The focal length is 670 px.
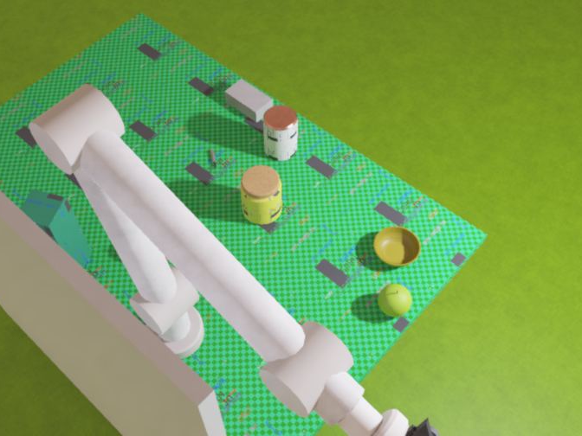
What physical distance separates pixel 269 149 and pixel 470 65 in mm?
1540

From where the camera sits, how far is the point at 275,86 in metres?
2.662

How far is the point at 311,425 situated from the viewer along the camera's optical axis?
1169 millimetres

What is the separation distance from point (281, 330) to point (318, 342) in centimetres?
4.8

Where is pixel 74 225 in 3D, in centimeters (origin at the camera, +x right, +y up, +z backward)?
(-41.7, -1.4, -125.9)

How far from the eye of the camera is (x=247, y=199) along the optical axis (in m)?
1.340

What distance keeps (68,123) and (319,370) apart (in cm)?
43.3

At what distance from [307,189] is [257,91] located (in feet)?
0.947

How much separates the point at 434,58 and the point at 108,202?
211.2 cm

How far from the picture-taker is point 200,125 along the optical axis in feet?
5.127

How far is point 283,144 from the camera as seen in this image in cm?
144.9

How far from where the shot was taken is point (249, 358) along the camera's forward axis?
1.237 meters

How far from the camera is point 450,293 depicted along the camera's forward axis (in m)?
2.146

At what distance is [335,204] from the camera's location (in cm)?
143.4

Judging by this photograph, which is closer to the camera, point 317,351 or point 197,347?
point 317,351

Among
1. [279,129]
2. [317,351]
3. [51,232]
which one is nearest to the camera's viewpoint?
[317,351]

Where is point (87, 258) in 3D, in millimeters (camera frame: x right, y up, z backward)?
(-419, -83, -1347)

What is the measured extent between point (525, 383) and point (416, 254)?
87.5 cm

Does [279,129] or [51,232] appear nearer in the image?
[51,232]

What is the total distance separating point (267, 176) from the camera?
134.4 centimetres

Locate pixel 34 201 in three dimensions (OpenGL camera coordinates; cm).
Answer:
(-47.1, 3.1, -119.7)

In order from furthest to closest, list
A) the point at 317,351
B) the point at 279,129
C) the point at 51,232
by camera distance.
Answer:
1. the point at 279,129
2. the point at 51,232
3. the point at 317,351
